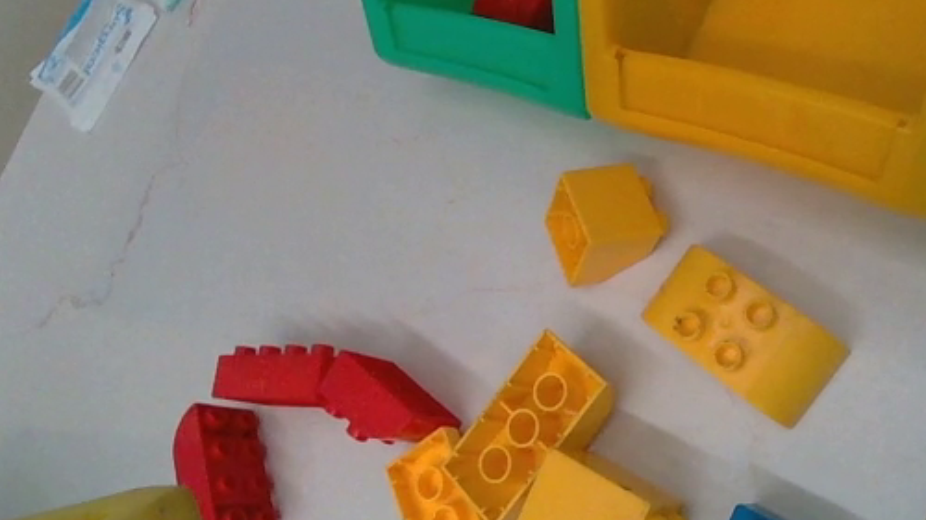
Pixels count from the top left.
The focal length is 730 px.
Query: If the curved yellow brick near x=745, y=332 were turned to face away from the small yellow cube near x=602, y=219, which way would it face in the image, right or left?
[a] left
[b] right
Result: b
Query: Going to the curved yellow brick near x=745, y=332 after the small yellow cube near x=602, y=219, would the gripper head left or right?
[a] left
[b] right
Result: b
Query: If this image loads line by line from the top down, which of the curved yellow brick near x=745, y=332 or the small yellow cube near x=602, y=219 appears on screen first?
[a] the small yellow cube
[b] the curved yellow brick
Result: a
